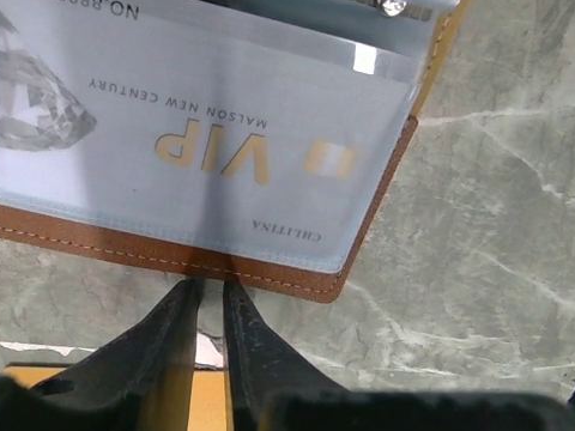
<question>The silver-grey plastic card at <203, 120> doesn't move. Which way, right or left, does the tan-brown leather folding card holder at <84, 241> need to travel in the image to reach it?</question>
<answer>right</answer>
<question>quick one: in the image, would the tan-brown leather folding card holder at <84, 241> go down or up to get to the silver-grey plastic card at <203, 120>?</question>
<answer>up</answer>
